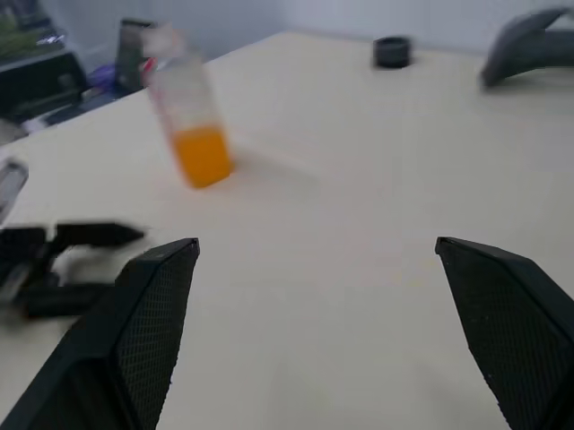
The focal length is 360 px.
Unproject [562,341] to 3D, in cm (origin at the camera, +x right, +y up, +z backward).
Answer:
(4.7, -2.1, -5.8)

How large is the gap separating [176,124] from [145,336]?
0.31 m

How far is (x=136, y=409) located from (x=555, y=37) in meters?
0.55

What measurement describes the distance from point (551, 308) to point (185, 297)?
7.9 cm

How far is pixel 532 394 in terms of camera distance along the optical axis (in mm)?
64

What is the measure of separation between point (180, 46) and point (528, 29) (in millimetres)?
385

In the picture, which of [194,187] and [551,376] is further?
[194,187]

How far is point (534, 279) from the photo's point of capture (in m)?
0.07

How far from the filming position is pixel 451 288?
0.10 meters

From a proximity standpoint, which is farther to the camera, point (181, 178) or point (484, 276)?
point (181, 178)

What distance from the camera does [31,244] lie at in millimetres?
279

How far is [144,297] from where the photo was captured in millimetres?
66

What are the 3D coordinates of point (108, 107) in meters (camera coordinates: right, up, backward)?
(-0.312, 0.196, -0.629)

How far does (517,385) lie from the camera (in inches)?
2.68

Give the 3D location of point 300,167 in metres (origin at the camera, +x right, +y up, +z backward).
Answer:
(0.020, 0.053, -0.389)

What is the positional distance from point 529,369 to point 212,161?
0.35 metres

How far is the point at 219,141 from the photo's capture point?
1.238 feet

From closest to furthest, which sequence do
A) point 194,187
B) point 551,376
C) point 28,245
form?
point 551,376, point 28,245, point 194,187

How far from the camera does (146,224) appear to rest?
351 millimetres

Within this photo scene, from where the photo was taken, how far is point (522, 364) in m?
0.07

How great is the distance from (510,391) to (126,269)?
0.270ft

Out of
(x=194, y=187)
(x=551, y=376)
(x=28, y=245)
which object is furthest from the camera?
(x=194, y=187)

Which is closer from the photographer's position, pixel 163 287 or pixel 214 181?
pixel 163 287
